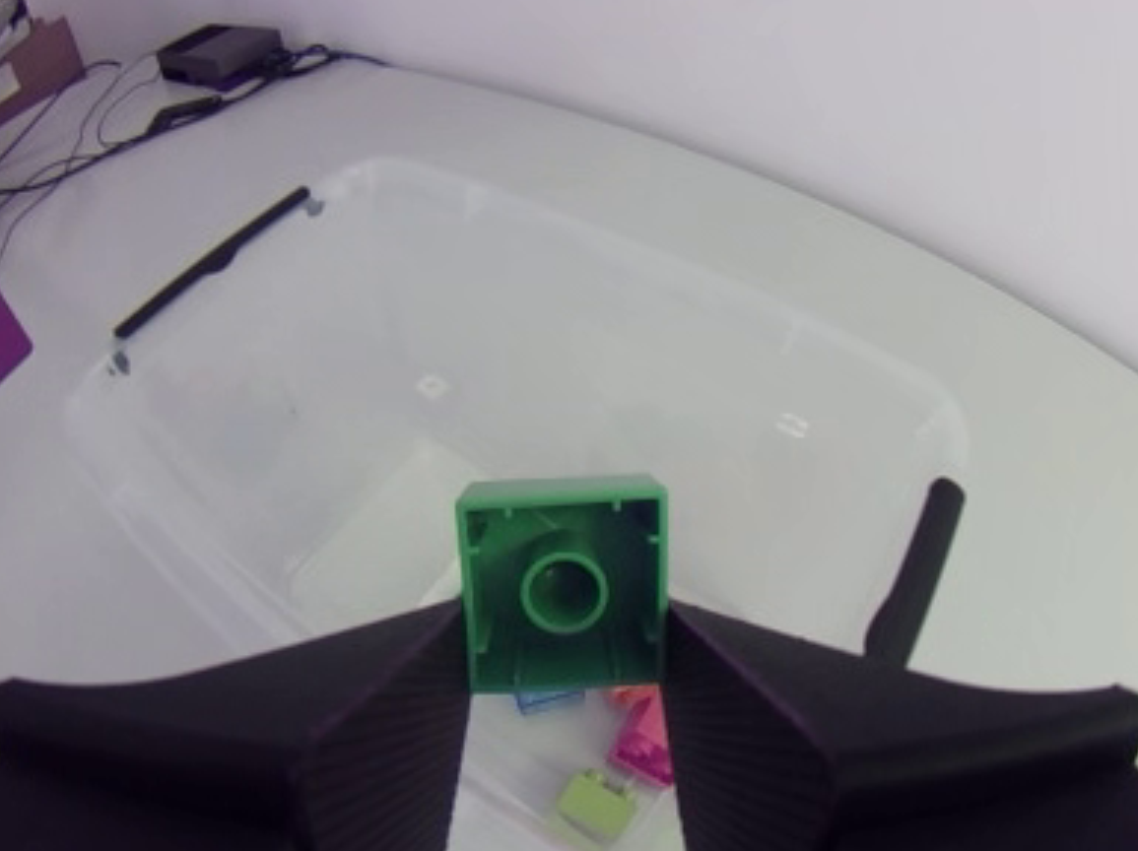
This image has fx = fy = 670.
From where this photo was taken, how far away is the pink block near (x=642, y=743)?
approx. 27.1 cm
